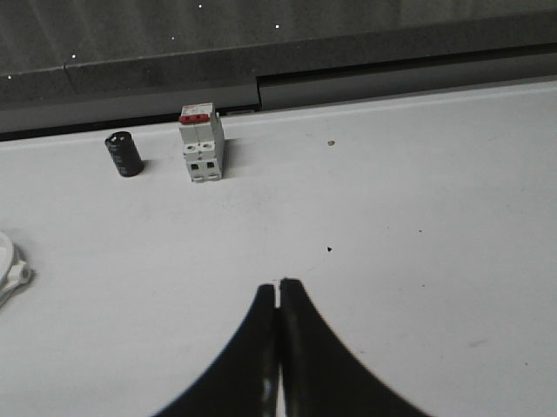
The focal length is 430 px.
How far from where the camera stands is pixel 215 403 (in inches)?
2.49

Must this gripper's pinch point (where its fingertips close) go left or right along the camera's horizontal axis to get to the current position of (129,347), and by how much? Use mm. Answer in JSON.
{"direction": "left", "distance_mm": 119}

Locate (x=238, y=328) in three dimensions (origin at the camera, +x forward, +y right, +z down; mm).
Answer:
(88, -8, 27)

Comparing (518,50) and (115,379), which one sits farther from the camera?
(518,50)

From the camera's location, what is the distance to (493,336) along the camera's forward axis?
314mm

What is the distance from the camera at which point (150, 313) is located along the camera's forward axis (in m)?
0.363

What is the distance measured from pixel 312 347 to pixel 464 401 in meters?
0.256

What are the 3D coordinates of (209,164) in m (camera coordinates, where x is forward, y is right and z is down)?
(0.472, -0.073, -0.037)

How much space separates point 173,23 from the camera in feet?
1.947

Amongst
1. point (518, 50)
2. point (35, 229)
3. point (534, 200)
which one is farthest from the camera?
point (518, 50)

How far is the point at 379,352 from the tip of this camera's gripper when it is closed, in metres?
0.225

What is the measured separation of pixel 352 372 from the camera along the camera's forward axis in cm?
7.2

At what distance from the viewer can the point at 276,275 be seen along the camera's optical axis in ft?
1.237

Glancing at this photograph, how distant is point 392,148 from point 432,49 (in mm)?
133

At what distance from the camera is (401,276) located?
361 millimetres

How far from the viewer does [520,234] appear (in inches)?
15.01

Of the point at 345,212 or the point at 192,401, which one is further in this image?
the point at 345,212

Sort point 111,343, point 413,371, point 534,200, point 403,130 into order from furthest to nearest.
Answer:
point 403,130 → point 534,200 → point 111,343 → point 413,371

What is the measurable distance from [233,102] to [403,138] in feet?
0.756

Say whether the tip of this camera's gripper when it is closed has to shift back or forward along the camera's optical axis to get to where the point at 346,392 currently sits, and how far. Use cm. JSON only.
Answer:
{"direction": "back", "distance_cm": 5.1}

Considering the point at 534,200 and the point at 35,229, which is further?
the point at 35,229

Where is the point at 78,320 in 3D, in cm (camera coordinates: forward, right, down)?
(36.7, -16.7, 10.3)

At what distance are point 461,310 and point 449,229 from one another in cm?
8.6

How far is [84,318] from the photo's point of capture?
14.47 inches

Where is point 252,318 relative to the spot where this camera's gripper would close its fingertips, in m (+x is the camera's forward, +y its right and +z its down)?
(-0.024, -0.008, -0.006)

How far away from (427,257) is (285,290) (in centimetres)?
29.4

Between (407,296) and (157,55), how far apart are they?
39.4 cm
